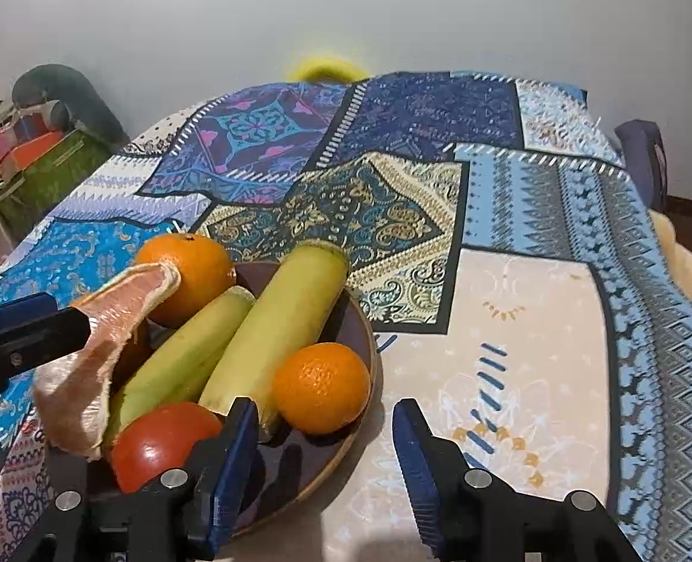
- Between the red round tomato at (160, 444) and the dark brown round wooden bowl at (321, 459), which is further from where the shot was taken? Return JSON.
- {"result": "dark brown round wooden bowl"}
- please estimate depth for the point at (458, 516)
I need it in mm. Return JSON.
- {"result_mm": 65}
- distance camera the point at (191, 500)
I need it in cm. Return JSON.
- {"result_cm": 6.4}
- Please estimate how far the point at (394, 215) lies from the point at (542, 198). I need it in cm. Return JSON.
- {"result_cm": 12.8}
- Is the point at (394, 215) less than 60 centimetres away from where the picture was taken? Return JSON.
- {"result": true}
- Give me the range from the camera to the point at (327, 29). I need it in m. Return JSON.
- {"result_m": 0.974}
